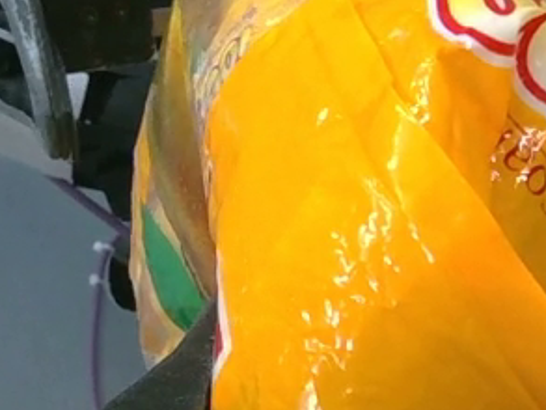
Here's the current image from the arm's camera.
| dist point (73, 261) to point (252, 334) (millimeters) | 612 |
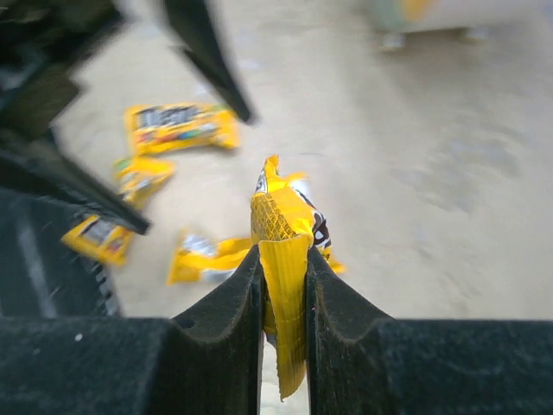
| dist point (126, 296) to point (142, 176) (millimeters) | 134 |
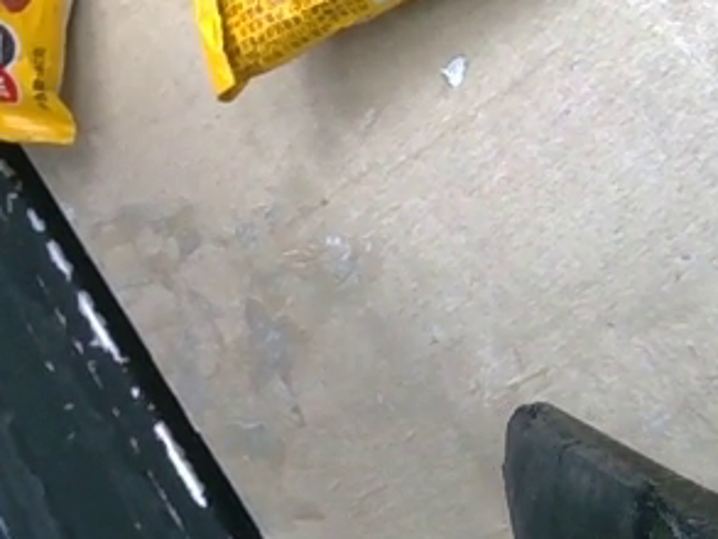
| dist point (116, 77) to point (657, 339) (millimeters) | 149 |
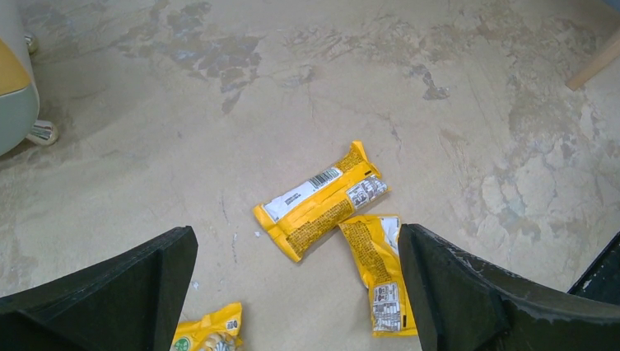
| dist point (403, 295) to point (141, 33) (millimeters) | 411 |
